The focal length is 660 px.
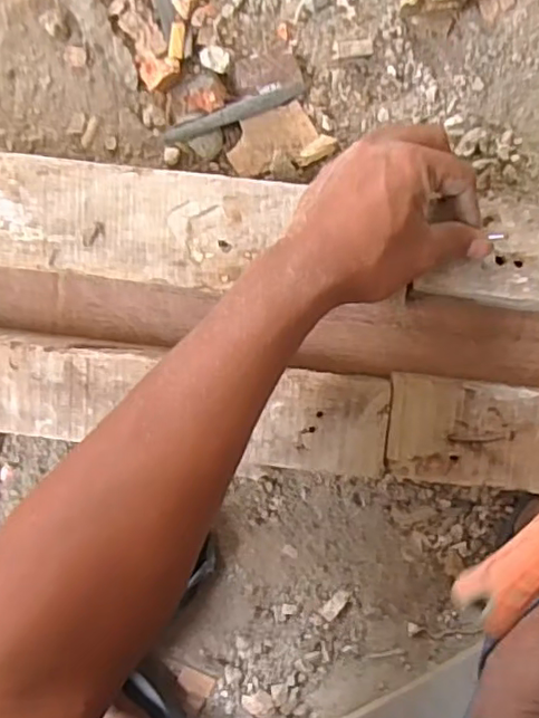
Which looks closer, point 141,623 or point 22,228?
point 141,623

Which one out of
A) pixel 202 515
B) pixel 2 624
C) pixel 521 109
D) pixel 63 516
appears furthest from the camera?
pixel 521 109

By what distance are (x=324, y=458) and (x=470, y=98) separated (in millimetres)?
273

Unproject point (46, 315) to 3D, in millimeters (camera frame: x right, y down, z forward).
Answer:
(-165, -32, 498)

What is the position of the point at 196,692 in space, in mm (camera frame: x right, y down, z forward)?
(-60, 275, 534)

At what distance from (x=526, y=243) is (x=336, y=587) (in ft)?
0.953

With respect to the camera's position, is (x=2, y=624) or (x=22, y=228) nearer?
(x=2, y=624)

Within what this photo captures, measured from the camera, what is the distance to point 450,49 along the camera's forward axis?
0.470 m

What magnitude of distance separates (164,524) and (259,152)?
1.000 feet

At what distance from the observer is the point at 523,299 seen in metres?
0.408

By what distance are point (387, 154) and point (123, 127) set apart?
232 mm

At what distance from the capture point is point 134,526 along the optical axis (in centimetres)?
26.6

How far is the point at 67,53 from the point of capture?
1.608 feet

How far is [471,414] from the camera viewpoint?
0.423m

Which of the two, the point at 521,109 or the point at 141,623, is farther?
the point at 521,109

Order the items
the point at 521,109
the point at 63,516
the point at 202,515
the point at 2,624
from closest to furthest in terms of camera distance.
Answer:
the point at 2,624 < the point at 63,516 < the point at 202,515 < the point at 521,109

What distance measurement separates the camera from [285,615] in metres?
0.522

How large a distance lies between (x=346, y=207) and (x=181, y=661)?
394 millimetres

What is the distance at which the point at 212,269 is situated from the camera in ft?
1.411

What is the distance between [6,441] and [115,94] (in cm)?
27.4

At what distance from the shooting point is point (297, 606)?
51.7cm

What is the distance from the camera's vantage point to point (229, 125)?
1.594 feet

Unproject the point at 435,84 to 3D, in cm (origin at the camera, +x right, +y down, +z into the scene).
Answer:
(11.8, -19.4, 47.2)
